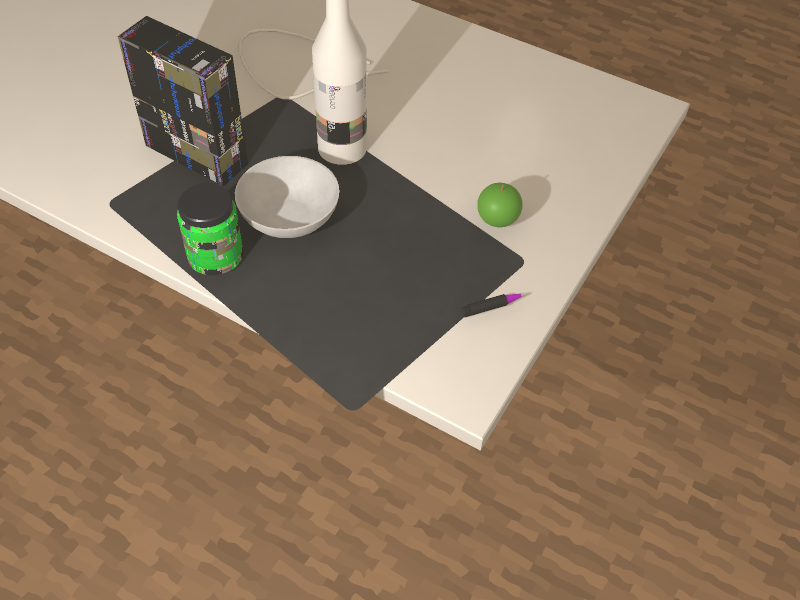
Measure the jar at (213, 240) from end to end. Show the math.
Actual size ~ 12.4 cm
Opposite edges: (200, 184), (221, 273)
Size in the image = sqrt((221 - 200)**2 + (273 - 184)**2) = 91 px
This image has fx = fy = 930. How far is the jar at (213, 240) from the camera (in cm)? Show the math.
Depth = focal length * actual size / size in the image = 930 * 12.4 / 91 = 126.7 cm
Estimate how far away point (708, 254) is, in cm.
255.3
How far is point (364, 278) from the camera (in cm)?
128.4
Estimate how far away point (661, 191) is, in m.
2.70
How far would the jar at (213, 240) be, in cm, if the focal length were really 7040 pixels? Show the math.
Depth = focal length * actual size / size in the image = 7040 * 12.4 / 91 = 959.3 cm
